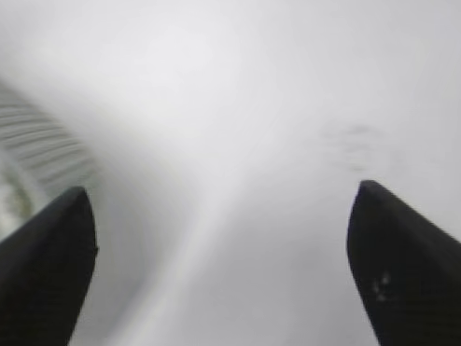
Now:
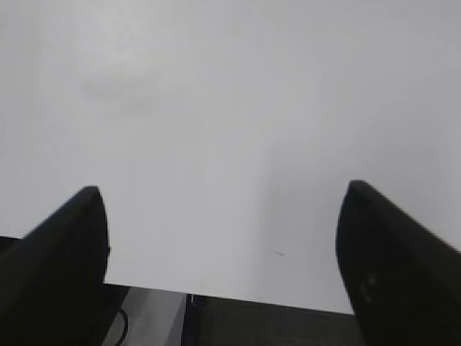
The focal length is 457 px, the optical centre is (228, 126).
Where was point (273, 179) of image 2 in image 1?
out of view
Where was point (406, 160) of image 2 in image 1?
out of view
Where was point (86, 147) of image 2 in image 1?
out of view
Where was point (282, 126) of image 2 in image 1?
out of view
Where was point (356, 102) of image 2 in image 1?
out of view
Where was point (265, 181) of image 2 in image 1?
out of view
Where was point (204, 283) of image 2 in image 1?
out of view
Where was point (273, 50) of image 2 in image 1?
out of view
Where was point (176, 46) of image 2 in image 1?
out of view
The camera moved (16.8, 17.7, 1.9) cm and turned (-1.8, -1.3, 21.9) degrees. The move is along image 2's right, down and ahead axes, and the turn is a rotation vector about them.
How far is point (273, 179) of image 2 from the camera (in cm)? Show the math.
Match in image 1: out of view, so can't triangulate
Depth ≈ 32.8 cm
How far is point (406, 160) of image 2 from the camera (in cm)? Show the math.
Match in image 1: out of view, so can't triangulate
Depth ≈ 32.5 cm
